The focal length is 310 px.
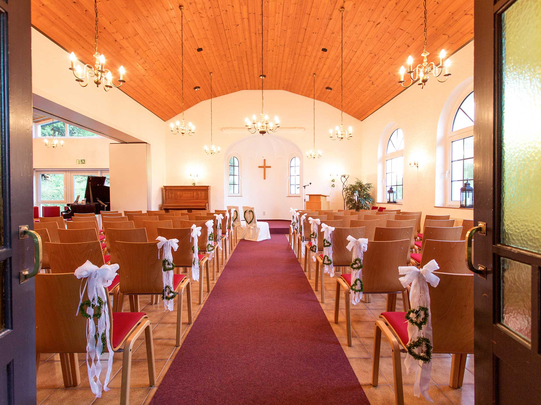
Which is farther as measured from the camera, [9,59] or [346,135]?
[346,135]

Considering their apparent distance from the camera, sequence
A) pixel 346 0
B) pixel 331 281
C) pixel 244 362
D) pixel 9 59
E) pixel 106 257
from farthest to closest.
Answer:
1. pixel 346 0
2. pixel 331 281
3. pixel 106 257
4. pixel 244 362
5. pixel 9 59

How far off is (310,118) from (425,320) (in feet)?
35.0

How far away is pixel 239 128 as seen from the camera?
37.3ft

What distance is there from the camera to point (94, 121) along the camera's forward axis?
6.82 m

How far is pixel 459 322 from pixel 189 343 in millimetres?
1918

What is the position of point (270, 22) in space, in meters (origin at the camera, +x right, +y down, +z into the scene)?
(0.01, -4.12, 7.09)

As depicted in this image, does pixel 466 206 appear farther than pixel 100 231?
Yes

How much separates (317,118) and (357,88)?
239cm

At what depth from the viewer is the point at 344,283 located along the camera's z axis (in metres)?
2.58

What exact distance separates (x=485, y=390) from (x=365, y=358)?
49.7 inches

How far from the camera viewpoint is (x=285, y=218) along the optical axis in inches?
520

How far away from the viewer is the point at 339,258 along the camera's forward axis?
10.4 feet

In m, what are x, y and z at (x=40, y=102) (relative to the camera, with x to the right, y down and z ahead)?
(-3.92, -1.71, 5.24)

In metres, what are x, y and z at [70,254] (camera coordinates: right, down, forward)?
(-1.43, 0.37, 2.20)

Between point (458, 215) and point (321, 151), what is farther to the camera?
point (321, 151)

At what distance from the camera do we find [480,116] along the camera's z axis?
1145 millimetres

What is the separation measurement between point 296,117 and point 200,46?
476cm

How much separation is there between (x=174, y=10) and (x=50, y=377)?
621 centimetres

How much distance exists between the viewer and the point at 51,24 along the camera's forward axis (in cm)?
494

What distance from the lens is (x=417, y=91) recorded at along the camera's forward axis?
25.2 feet

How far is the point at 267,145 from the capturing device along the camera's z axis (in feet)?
42.8

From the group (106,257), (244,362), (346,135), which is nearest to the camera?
(244,362)
